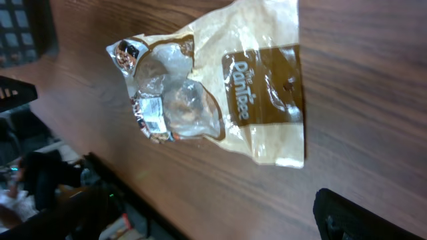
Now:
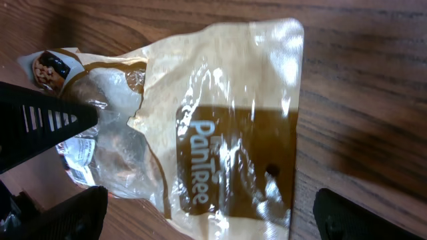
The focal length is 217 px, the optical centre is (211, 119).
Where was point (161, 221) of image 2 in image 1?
[212, 153]
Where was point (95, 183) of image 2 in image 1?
[166, 129]
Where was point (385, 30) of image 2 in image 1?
out of view
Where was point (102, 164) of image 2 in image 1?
[171, 112]
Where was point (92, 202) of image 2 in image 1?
on the gripper
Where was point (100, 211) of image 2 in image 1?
on the gripper
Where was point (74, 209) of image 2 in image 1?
on the gripper
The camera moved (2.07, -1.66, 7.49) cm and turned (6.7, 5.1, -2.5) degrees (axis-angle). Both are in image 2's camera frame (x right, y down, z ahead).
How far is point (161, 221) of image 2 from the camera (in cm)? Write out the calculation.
Same point in image 1: (212, 153)
Lens distortion: small
Corrected for the turn = (212, 153) rotated by (-6.7, -5.1, 2.5) degrees = (190, 179)
Shift in y = 179 - 221 = -42 px
Pixels from centre = 179 - 119 = 60 px
Depth = (focal length · move down - pixels from centre · move ahead) / shift = (217 · (-1.66) - 60 · 7.49) / (-42) = (-360.22 - 449.4) / (-42) = -809.62 / (-42) = 19.3 cm
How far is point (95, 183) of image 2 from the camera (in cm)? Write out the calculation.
Same point in image 1: (166, 129)
Lens distortion: small
Corrected for the turn = (166, 129) rotated by (-6.7, -5.1, 2.5) degrees = (144, 153)
Shift in x = 144 - 95 = 49 px
Pixels from centre = 144 - 211 = -67 px
Depth = (focal length · move right - pixels from centre · move ahead) / shift = (217 · 2.07 - (-67) · 7.49) / 49 = (449.19 - (-501.83)) / 49 = 951.02 / 49 = 19.4 cm
